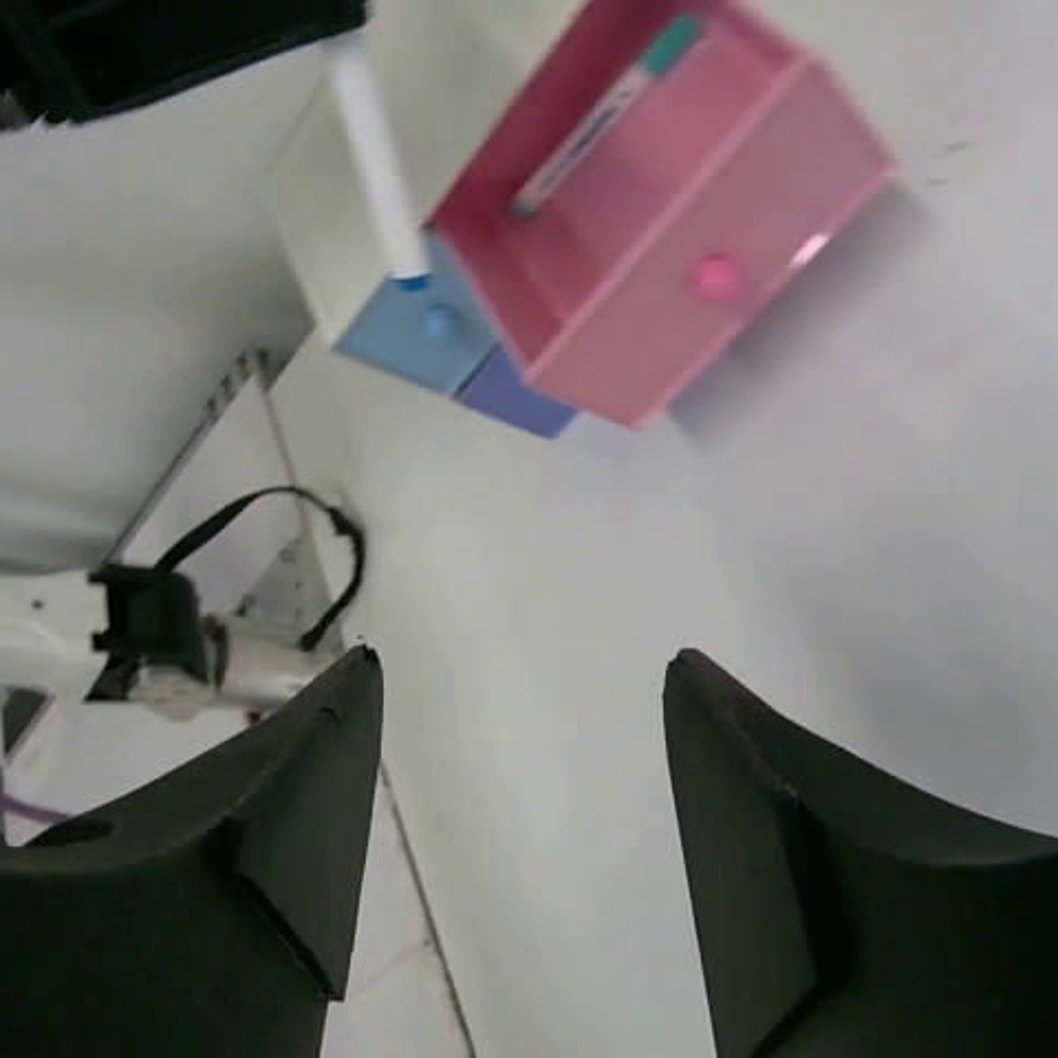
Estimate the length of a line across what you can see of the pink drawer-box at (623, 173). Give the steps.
Real size ≈ 14.2 cm
Edges: (530, 81), (759, 307)
Size in the image = √((759 − 530)² + (307 − 81)²) = 322 px
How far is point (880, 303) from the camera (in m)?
0.407
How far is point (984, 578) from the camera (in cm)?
35.2
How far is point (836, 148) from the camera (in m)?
0.308
